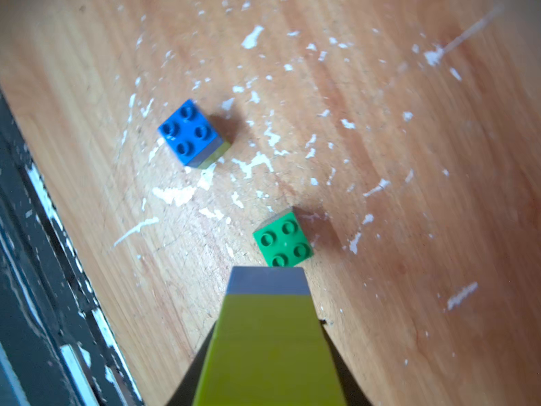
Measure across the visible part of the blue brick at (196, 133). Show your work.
Physical span ~ 3.1 cm
Edge pixels: (174, 153), (210, 123)
Span in pixels = sqrt((210 - 174)**2 + (153 - 123)**2) = 47 px
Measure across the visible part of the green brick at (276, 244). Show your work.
Physical span ~ 3.1 cm
Edge pixels: (261, 253), (302, 231)
Span in pixels = sqrt((302 - 261)**2 + (253 - 231)**2) = 47 px
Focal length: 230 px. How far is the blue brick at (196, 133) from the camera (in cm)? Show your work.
Depth = focal length * physical span / span in pixels = 230 * 3.1 / 47 = 15.2 cm
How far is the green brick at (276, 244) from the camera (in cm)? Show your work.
Depth = focal length * physical span / span in pixels = 230 * 3.1 / 47 = 15.2 cm
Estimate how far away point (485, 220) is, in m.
0.177
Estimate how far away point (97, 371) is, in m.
0.227
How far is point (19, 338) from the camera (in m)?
0.234
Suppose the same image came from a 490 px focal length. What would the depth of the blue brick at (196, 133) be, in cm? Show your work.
Depth = focal length * physical span / span in pixels = 490 * 3.1 / 47 = 32.3 cm
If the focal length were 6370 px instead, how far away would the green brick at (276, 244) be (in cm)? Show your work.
Depth = focal length * physical span / span in pixels = 6370 * 3.1 / 47 = 420.1 cm
